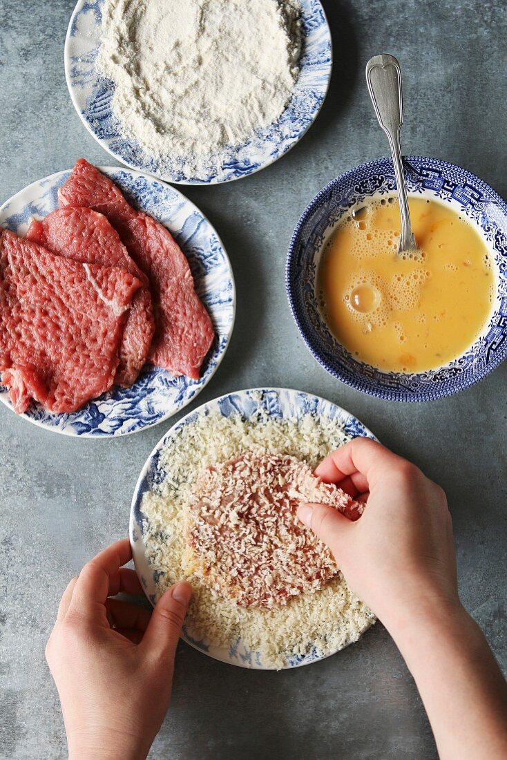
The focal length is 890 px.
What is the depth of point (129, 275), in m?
0.643
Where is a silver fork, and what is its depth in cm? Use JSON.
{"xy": [392, 128], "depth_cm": 62.7}
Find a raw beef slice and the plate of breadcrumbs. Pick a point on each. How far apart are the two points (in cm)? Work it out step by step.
Raw beef slice: at (159, 269), depth: about 66.4 cm
Plate of breadcrumbs: at (249, 527), depth: about 63.2 cm
Gap in the image plane: about 20.0 cm
Depth gap = 66.4 - 63.2 = 3.2 cm
Total distance = sqrt(gap in the image plane^2 + depth gap^2) = sqrt(20.0^2 + 3.2^2) = 20.3 cm
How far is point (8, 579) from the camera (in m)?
0.680
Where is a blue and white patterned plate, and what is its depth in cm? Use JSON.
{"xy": [157, 474], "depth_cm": 65.3}
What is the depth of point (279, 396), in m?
0.655
